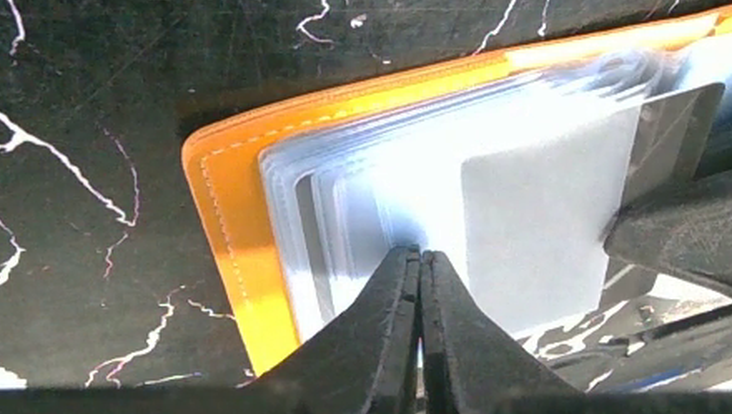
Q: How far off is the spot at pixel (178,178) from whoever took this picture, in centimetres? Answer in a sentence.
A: The camera is separated from the spot at pixel (178,178) by 12.6 cm.
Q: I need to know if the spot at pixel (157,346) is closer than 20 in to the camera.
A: Yes.
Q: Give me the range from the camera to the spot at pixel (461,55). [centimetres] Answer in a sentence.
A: The depth of the spot at pixel (461,55) is 12.2 cm.
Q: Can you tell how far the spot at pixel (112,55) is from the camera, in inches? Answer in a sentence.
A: The range from the camera to the spot at pixel (112,55) is 3.9 in.
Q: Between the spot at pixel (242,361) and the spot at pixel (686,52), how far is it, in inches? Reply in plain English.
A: Straight-line distance, the spot at pixel (686,52) to the spot at pixel (242,361): 5.2 in.
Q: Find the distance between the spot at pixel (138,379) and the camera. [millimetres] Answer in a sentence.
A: The spot at pixel (138,379) is at a depth of 183 mm.
